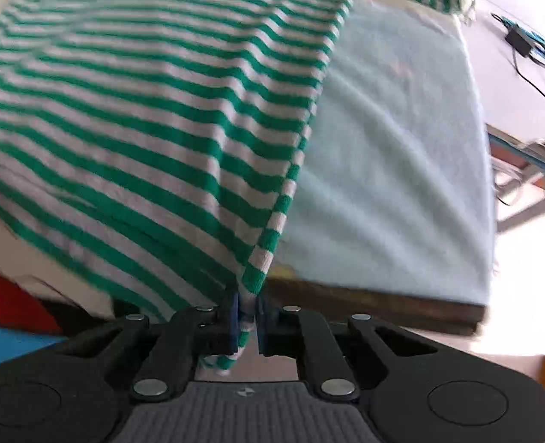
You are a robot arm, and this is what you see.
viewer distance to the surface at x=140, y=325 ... 8.1 centimetres.
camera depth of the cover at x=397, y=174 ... 19.9 centimetres.
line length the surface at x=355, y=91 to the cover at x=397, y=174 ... 7.1 centimetres.
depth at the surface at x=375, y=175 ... 19.7 centimetres.
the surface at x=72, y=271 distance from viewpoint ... 17.0 centimetres.
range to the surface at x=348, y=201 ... 19.0 centimetres.
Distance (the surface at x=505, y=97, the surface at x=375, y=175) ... 42.4 centimetres.
